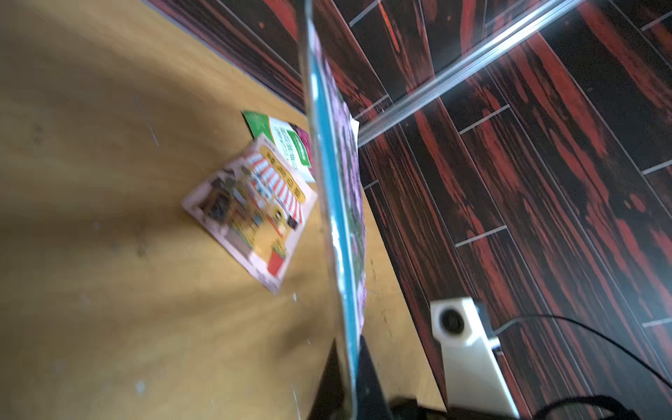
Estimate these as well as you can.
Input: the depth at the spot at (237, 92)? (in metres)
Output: Close to 0.315 m.
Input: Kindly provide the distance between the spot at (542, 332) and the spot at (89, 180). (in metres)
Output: About 0.690 m.
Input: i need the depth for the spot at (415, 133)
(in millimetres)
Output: The camera is 617 mm from the spot at (415, 133).
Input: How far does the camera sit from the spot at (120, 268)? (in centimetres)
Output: Roughly 14.4 cm.
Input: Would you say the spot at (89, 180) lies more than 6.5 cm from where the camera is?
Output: yes
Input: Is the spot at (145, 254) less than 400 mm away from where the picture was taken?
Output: yes
